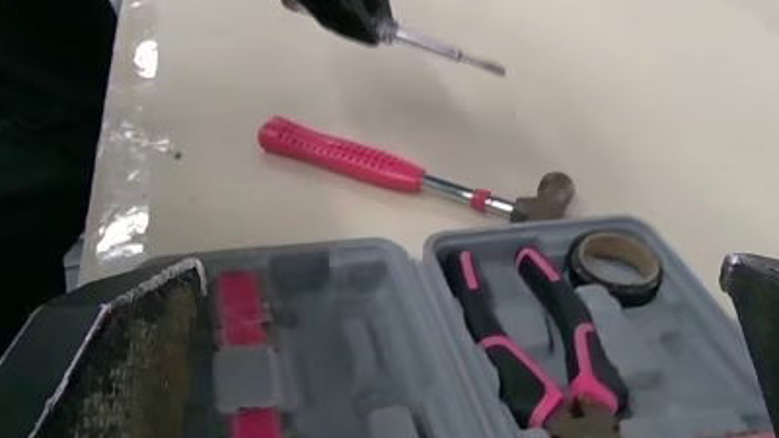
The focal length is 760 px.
Edge to edge, how wide is the tape roll, in millimetres? Answer: 42 mm
At what distance from the camera does the tape roll appear, in millimetres? Answer: I'd estimate 347 mm.
